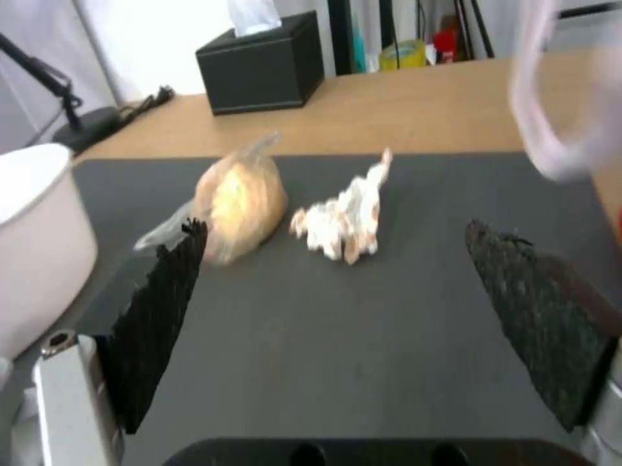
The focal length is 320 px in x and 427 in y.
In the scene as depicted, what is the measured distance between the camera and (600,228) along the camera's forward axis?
0.253 metres

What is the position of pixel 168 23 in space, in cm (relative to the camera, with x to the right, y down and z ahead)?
(-33.9, -37.0, 73.4)

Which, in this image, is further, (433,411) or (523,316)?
(433,411)

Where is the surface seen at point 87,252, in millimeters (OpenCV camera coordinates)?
(-250, 16, 349)

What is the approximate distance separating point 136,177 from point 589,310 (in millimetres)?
566

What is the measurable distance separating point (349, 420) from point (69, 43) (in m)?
1.021

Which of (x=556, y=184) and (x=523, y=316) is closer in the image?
(x=523, y=316)

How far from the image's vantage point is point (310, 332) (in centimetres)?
24.3

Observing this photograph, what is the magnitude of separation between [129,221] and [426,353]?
1.265 ft

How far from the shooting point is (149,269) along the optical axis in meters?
0.088

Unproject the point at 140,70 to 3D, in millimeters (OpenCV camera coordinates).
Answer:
(-459, -326, 836)

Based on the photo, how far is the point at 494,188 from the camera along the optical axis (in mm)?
309

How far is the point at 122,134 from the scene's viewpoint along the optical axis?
2.307 ft

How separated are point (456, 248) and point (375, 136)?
0.200 metres

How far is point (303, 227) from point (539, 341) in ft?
0.783

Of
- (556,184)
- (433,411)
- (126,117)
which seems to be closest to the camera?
(433,411)

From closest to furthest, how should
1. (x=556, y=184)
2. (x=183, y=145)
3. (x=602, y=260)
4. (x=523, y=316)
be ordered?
(x=523, y=316) → (x=602, y=260) → (x=556, y=184) → (x=183, y=145)

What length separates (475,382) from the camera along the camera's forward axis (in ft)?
0.637

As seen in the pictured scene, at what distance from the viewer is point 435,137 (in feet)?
1.303

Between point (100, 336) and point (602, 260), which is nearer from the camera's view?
point (100, 336)

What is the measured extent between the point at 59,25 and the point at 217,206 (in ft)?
2.746

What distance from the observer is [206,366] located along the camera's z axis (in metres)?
0.242

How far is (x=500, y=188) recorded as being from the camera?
1.006 feet
